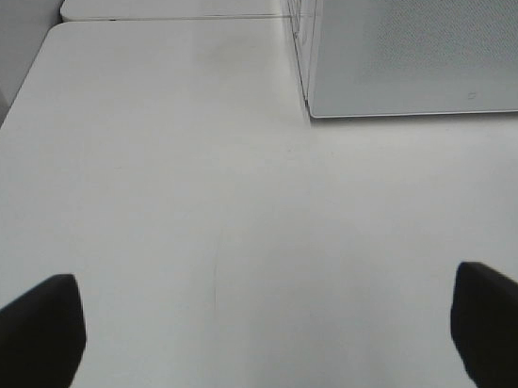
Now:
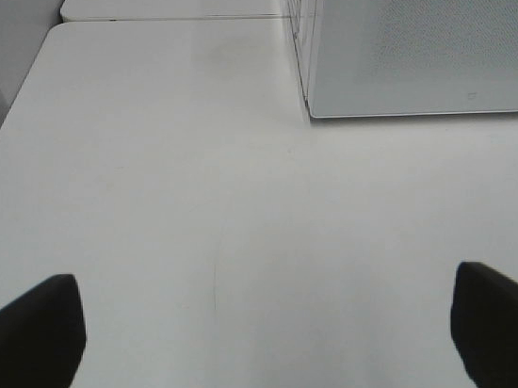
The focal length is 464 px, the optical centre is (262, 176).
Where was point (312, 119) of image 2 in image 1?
[312, 118]
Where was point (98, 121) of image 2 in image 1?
[98, 121]
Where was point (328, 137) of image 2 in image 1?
[328, 136]
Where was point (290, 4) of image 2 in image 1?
[290, 4]
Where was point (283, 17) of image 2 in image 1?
[283, 17]
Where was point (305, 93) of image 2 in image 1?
[305, 93]
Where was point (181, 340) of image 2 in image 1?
[181, 340]
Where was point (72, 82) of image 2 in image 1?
[72, 82]
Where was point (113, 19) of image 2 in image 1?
[113, 18]
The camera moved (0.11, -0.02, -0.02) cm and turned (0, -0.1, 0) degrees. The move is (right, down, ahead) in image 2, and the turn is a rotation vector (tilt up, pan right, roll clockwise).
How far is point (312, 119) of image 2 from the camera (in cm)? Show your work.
Same point in image 1: (312, 118)
Lens distortion: small
With the camera's turn undone = (312, 118) rotated by (0, 0.1, 0) degrees = (313, 118)
Disparity in x = 313 − 312 = 1 px, too small to triangulate
Depth by eye ≈ 54.9 cm
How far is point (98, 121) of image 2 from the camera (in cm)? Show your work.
Same point in image 1: (98, 121)
Lens distortion: small
With the camera's turn undone = (98, 121) rotated by (0, 0.1, 0) degrees = (99, 121)
Disparity in x = 99 − 98 = 1 px, too small to triangulate
Depth by eye ≈ 54.4 cm
